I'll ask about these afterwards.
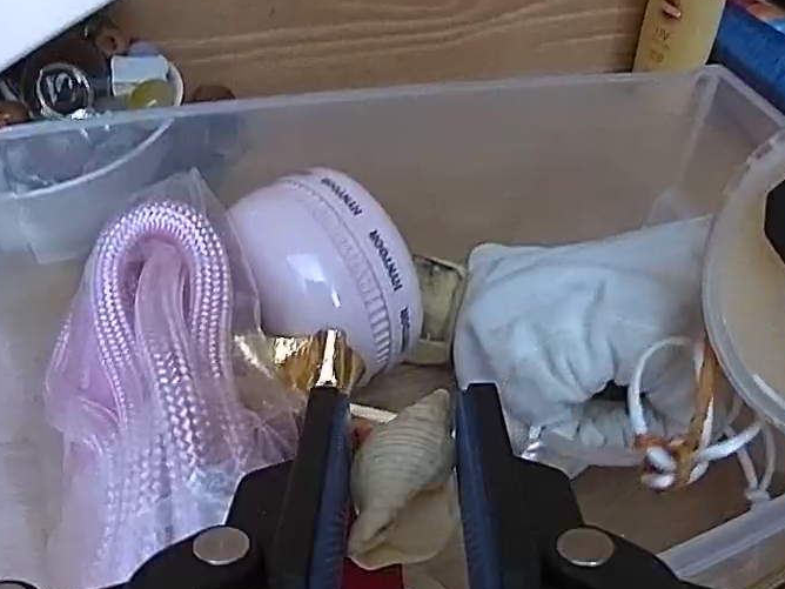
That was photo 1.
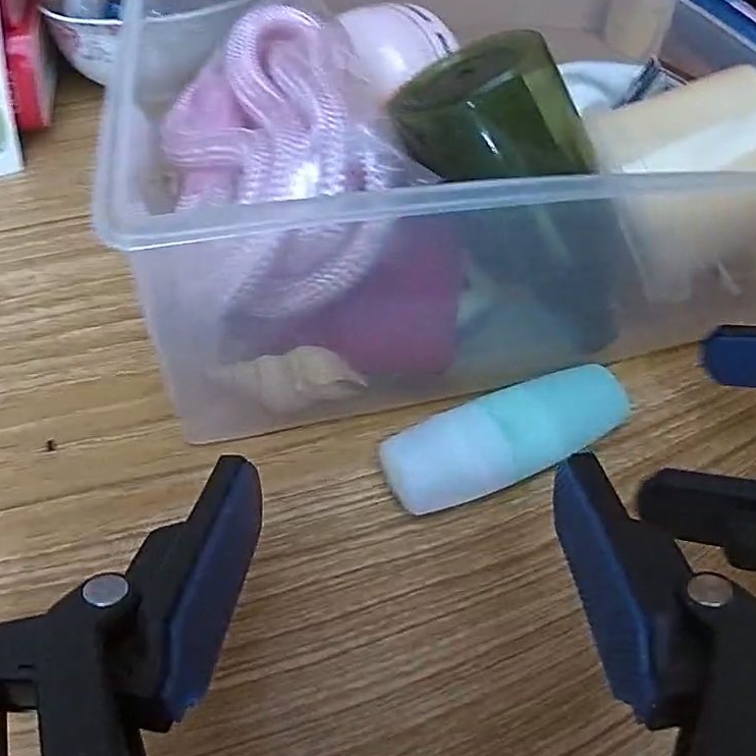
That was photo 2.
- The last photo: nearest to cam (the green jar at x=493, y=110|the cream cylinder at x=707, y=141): The green jar.
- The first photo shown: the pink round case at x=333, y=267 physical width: 0.039 m.
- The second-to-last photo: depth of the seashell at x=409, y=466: 0.120 m.
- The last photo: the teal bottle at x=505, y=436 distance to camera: 0.150 m.
